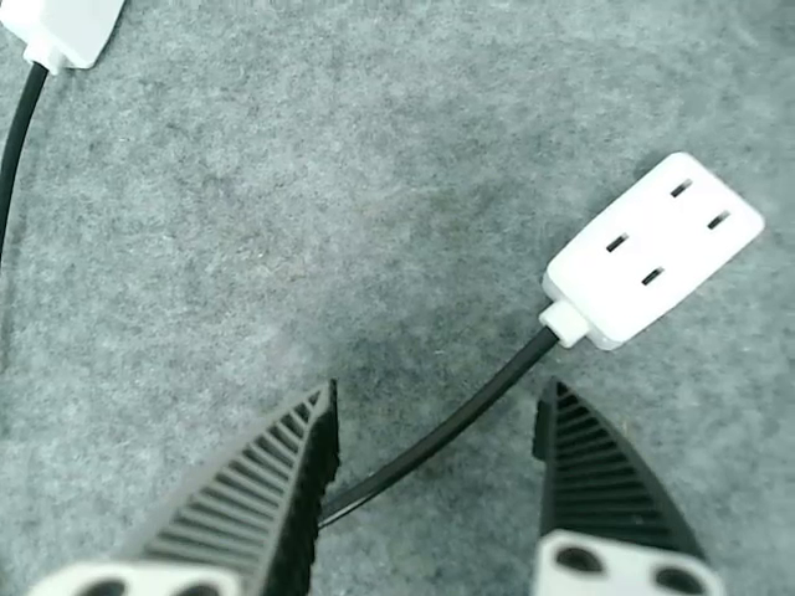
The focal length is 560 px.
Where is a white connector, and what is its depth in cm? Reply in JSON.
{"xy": [677, 226], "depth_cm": 14.5}
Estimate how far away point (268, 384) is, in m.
0.172
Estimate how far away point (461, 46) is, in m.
0.194
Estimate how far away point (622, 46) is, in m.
0.185
